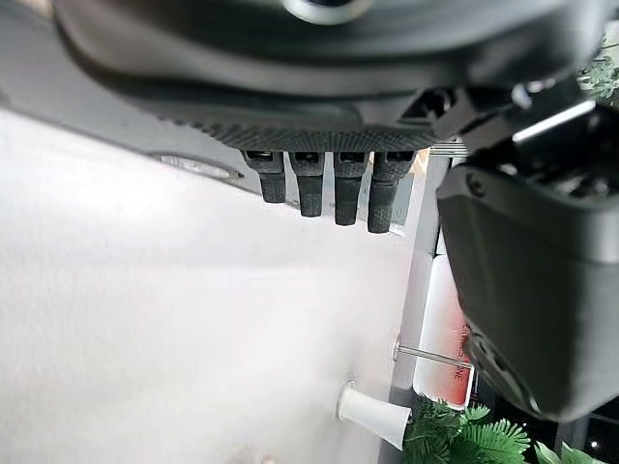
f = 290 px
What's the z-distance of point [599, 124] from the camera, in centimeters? It's about 5.5 cm away.
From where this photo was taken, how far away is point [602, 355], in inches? About 2.5 in.
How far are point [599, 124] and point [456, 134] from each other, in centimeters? Straight line: 2.4 cm.
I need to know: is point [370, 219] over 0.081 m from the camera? Yep
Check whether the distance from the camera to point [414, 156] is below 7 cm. Nope
